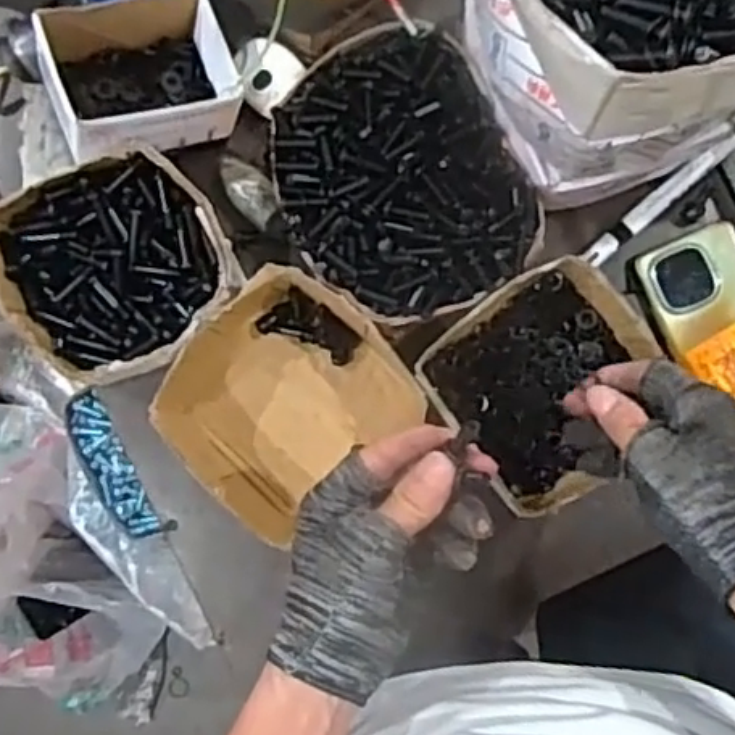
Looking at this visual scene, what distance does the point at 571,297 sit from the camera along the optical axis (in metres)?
0.663

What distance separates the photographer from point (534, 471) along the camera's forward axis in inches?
25.85

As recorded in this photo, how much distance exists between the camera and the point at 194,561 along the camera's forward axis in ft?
2.235

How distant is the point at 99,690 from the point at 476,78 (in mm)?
1036

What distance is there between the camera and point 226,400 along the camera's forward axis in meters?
0.675

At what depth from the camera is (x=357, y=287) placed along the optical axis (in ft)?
2.012

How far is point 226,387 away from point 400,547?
270 mm

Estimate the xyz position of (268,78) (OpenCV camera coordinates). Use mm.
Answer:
(-71, -208, 662)

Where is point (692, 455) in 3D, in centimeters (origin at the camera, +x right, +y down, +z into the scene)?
(16.6, 4.5, 46.3)

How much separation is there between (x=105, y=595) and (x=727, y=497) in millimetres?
918

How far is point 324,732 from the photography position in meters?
0.441

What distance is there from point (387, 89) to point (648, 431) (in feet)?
0.923

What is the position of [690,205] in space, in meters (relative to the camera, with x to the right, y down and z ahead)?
(0.234, -0.116, 0.658)

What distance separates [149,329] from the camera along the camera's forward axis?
0.650 metres

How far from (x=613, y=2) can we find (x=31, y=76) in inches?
16.81

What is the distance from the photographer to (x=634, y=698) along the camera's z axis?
0.519 m

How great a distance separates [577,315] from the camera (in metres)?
0.658
